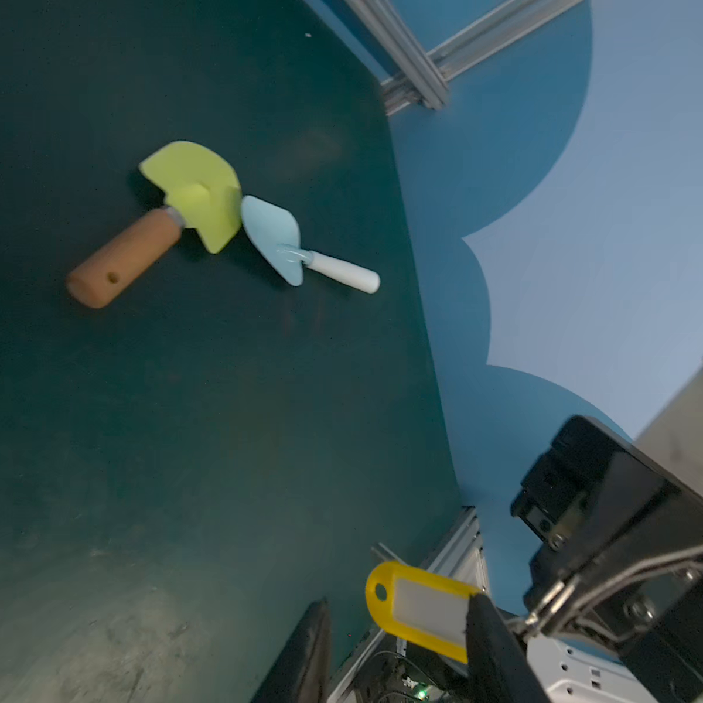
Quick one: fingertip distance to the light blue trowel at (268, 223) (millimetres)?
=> ~357mm.
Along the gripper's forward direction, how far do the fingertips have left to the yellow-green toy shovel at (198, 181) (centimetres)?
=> ~28.5cm.
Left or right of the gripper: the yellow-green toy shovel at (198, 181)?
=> Left.
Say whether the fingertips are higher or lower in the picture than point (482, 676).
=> Higher.
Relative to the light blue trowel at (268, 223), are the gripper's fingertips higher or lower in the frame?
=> Lower.
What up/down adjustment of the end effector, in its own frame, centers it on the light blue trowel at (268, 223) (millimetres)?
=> 52mm up.
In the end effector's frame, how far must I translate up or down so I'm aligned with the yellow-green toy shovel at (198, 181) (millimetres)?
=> 85mm up.
